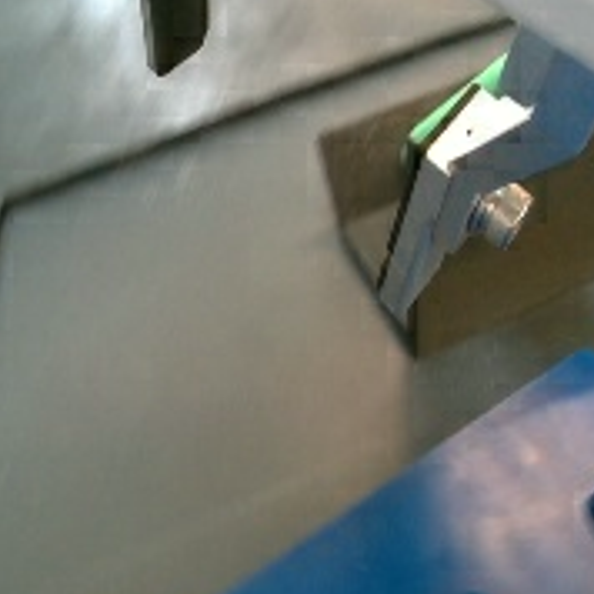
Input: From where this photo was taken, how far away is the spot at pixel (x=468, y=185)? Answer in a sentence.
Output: It's roughly 4.3 inches from the lens.
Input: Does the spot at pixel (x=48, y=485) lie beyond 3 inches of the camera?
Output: Yes.
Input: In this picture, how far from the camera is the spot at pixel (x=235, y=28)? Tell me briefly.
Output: Depth: 15.7 inches.
